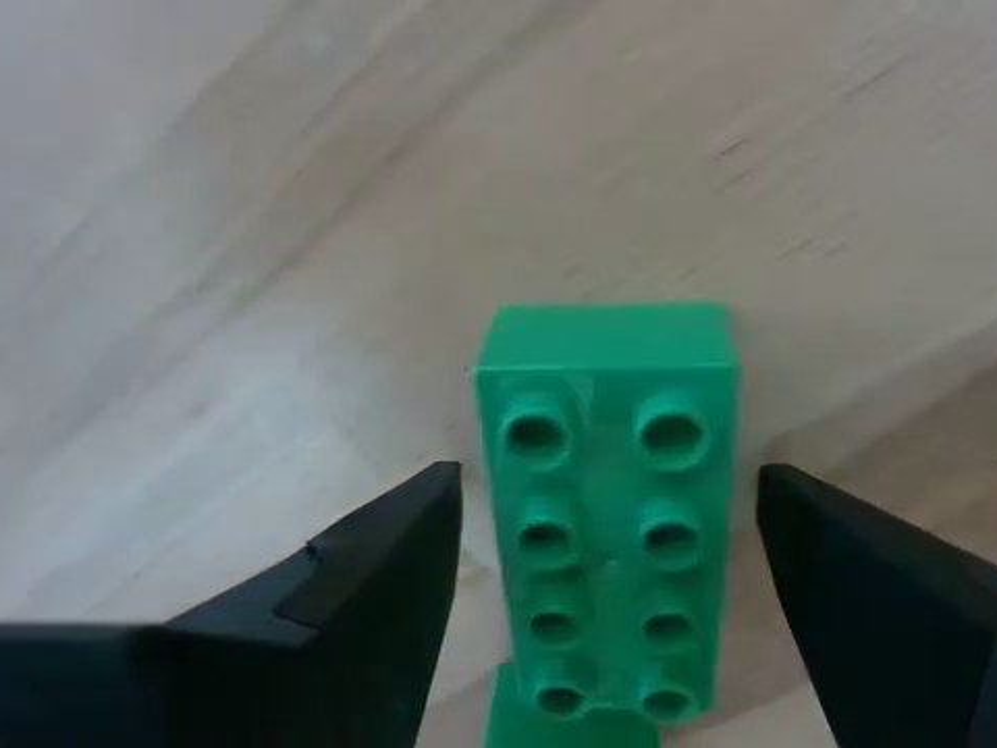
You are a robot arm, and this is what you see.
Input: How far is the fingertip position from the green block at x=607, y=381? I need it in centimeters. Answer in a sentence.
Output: The Euclidean distance from the gripper fingertips to the green block at x=607, y=381 is 3.5 cm.
